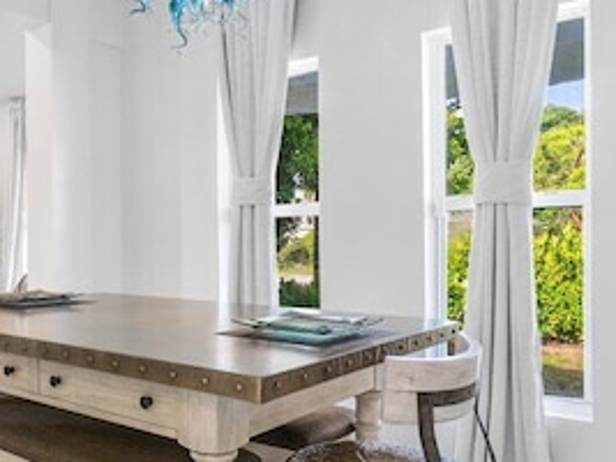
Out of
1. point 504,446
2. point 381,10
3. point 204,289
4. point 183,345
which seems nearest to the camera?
point 183,345

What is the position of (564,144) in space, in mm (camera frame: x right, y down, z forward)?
(971, -329, 2819)

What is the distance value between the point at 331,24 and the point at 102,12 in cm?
152

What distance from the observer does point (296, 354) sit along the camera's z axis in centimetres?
144

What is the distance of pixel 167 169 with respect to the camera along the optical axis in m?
3.84

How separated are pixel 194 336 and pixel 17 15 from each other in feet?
8.70

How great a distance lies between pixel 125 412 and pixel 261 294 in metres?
1.82

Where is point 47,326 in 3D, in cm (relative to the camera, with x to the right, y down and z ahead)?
(-72, 27, 177)

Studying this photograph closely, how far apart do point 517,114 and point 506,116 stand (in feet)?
0.13

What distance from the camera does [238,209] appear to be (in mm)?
3404

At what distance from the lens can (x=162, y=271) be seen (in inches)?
152

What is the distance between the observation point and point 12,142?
6.51 m

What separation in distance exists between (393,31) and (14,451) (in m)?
2.29

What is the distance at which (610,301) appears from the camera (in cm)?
261

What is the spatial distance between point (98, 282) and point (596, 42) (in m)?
2.74

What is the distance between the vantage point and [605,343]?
261 centimetres

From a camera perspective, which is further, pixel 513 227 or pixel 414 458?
pixel 513 227

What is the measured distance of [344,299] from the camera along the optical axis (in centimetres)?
314

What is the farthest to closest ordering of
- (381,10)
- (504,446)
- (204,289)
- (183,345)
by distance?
(204,289) > (381,10) > (504,446) > (183,345)

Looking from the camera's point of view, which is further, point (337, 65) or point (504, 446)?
point (337, 65)

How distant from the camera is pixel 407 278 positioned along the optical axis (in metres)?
3.00

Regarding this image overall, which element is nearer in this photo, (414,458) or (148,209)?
(414,458)

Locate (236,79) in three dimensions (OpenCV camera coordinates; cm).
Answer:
(-38, -76, 345)
